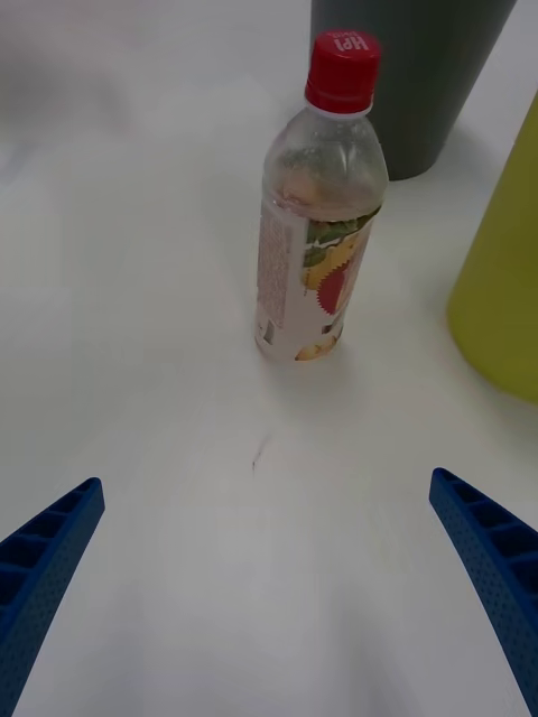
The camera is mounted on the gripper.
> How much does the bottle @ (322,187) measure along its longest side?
7.8 inches
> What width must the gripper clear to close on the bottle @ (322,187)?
2.5 inches
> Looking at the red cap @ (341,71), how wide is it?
1.1 inches
